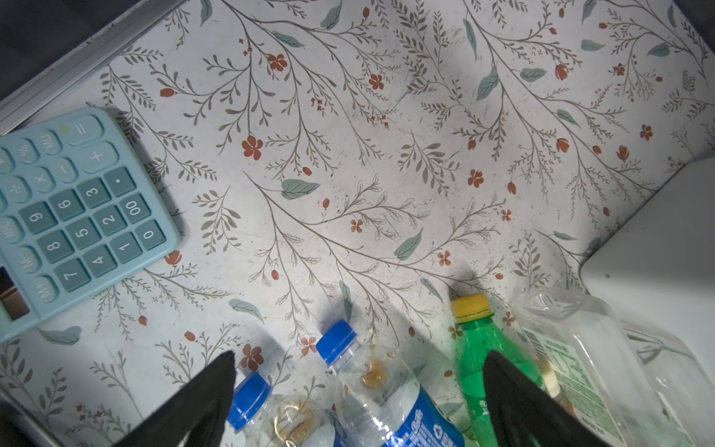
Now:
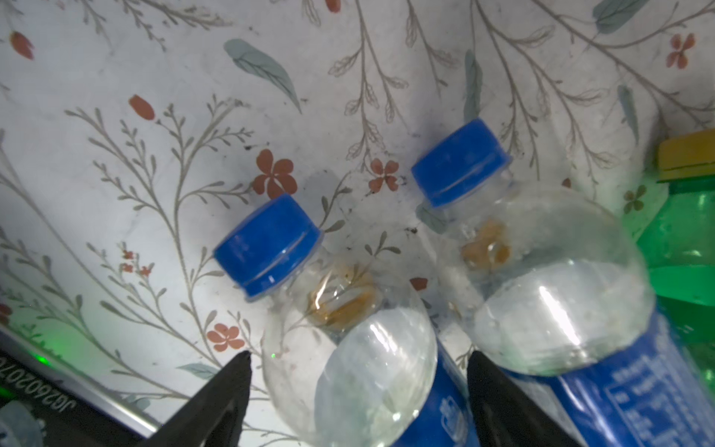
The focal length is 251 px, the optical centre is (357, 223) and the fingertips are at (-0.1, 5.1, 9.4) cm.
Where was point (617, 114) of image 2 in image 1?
[425, 291]
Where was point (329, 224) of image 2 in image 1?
[282, 377]
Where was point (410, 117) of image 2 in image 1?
[317, 314]
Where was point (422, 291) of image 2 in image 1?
[336, 411]
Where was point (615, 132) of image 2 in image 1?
[427, 299]
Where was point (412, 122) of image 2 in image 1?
[319, 316]
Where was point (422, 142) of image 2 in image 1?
[326, 324]
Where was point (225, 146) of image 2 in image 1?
[227, 346]
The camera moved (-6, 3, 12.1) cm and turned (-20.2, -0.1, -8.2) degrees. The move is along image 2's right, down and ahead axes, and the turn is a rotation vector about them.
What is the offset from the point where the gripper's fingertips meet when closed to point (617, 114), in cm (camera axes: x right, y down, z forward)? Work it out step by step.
In image 1: (425, 291)
Lens distortion: small
Corrected for the turn = (425, 291) rotated by (20.2, 0.1, 8.2) degrees = (419, 210)
Disparity in x = 419 − 617 = -198 px
Pixels from centre = 419 − 357 = 62 px
Depth = (focal length × move right − pixels from centre × move ahead) / disparity = (251 × (-6) − 62 × 12.1) / (-198) = (-1506 − 750.2) / (-198) = -2256.2 / (-198) = 11.4 cm
Right of the camera ≈ 11.8 cm
Down from the camera ≈ -4.7 cm
From the fingertips = (right, down, depth) − fingertips = (11.8, -4.7, 11.4) − (-0.1, 5.1, 9.4) = (11.9, -9.8, 2.0) cm
Is that point where the fingertips would close? no
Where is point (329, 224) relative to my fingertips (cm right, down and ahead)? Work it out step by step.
In image 1: (282, 377)
Lens distortion: small
Corrected for the turn = (282, 377) rotated by (20.2, 0.1, 8.2) degrees = (279, 263)
Disparity in x = 279 − 329 = -50 px
Pixels from centre = 279 − 357 = -78 px
Depth = (focal length × move right − pixels from centre × move ahead) / disparity = (251 × (-6) − (-78) × 12.1) / (-50) = (-1506 − (-943.8)) / (-50) = -562.2 / (-50) = 11.2 cm
Right of the camera = (x − centre x) × depth / focal length = (329 − 357) × 11.2 / 251 = -1.2 cm
Down from the camera = (y − centre y) × depth / focal length = (224 − 223) × 11.2 / 251 = 0.0 cm
From the fingertips = (right, down, depth) − fingertips = (-1.2, 0.0, 11.2) − (-0.1, 5.1, 9.4) = (-1.1, -5.1, 1.8) cm
Is that point where the fingertips would close? no
